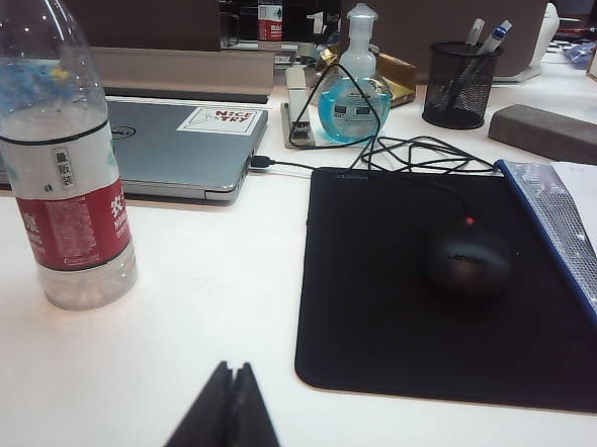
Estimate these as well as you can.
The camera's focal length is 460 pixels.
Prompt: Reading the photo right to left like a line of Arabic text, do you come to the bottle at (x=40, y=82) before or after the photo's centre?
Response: after

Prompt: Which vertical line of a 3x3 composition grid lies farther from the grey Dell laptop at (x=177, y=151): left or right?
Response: right

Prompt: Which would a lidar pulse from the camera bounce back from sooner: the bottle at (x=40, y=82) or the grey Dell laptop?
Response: the bottle

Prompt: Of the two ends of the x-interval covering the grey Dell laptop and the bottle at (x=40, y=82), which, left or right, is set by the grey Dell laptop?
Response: right

